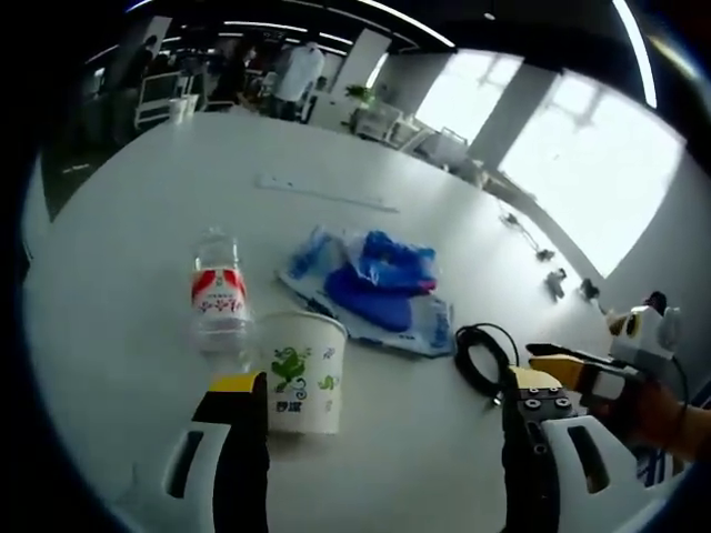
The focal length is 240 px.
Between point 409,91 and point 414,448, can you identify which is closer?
point 414,448

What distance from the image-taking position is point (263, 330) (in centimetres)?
15.0

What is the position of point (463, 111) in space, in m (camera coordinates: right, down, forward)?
(1.282, -2.466, 2.792)

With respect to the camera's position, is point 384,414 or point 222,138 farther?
point 222,138

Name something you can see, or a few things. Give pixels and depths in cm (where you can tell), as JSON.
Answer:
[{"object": "long white strip", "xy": [328, 191], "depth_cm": 43.7}, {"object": "white table", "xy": [122, 189]}, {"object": "blue plastic packet", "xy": [372, 292], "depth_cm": 27.7}, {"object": "coiled black cable", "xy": [480, 358]}, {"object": "clear water bottle", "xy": [220, 303]}, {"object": "upright paper cup", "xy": [303, 370], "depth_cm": 13.4}]

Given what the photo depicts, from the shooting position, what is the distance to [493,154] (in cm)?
242.9

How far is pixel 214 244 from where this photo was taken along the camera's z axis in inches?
6.93

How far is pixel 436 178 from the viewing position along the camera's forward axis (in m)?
0.923

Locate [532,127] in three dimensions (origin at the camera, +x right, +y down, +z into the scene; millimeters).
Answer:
(1774, -1701, 1900)

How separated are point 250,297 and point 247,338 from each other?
8.1 cm

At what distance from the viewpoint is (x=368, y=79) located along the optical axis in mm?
3996

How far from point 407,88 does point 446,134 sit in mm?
3272

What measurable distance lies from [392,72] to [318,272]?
622.5 cm

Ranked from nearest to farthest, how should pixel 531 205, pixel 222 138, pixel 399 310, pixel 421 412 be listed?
pixel 421 412 → pixel 399 310 → pixel 222 138 → pixel 531 205

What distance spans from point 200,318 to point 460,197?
93.7cm

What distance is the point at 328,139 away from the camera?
2.369 ft

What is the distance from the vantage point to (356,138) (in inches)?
35.01

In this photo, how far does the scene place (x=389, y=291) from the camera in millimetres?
290
